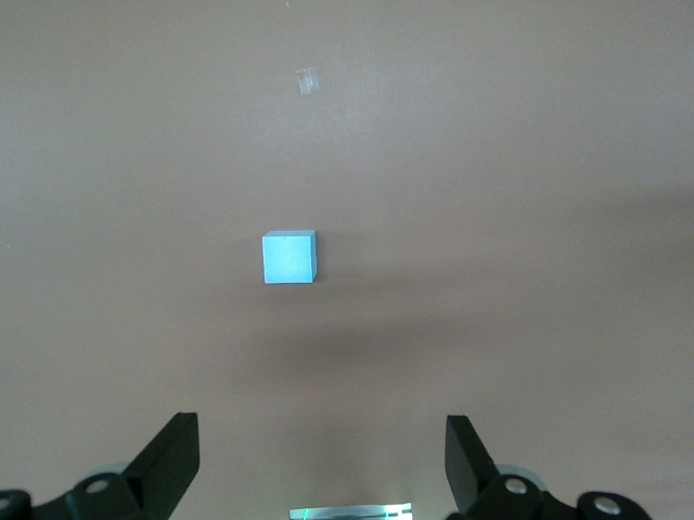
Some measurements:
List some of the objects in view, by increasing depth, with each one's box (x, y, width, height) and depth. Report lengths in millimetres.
clear plastic piece: [297, 68, 22, 27]; 526 mm
light blue cube: [262, 230, 55, 54]; 538 mm

